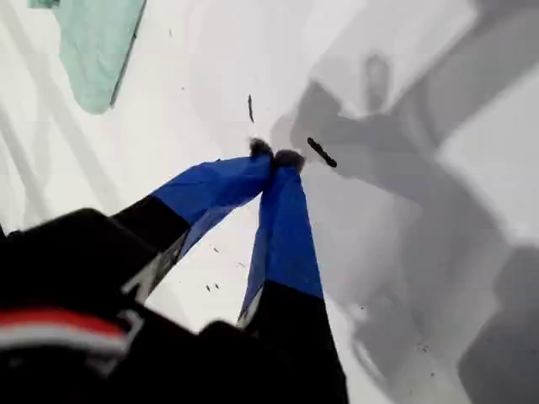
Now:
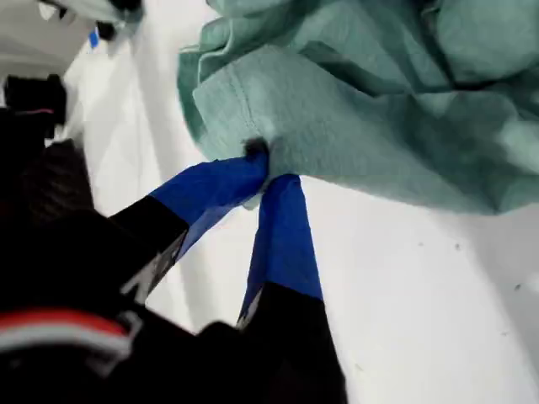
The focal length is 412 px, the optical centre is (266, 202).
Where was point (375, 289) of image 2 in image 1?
[114, 124]
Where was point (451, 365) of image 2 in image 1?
[172, 152]
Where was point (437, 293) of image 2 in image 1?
[136, 82]
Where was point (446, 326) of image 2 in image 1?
[153, 113]
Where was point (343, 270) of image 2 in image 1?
[96, 127]
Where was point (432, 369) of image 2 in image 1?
[166, 171]
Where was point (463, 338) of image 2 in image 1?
[164, 113]
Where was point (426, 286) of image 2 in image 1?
[129, 83]
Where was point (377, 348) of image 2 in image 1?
[139, 187]
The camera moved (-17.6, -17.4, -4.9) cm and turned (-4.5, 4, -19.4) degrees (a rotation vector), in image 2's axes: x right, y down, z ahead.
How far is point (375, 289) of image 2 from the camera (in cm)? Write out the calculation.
In image 1: (114, 124)
Lens distortion: small
With the camera's turn undone = (114, 124) rotated by (4.5, -4, 19.4) degrees = (119, 34)
Shift in x = 119 - 375 = -256 px
Pixels from centre = 119 - 266 = -147 px
Depth = (focal length * move right - pixels from centre * move ahead) / shift = (412 * (-17.6) - (-147) * (-4.9)) / (-256) = (-7251.2 - 720.3) / (-256) = -7971.5 / (-256) = 31.1 cm
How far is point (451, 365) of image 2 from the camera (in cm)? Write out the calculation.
In image 1: (172, 152)
Lens distortion: small
With the camera's turn undone = (172, 152) rotated by (4.5, -4, 19.4) degrees = (168, 84)
Shift in x = 168 - 451 = -283 px
Pixels from centre = 168 - 266 = -98 px
Depth = (focal length * move right - pixels from centre * move ahead) / shift = (412 * (-17.6) - (-98) * (-4.9)) / (-283) = (-7251.2 - 480.2) / (-283) = -7731.4 / (-283) = 27.3 cm
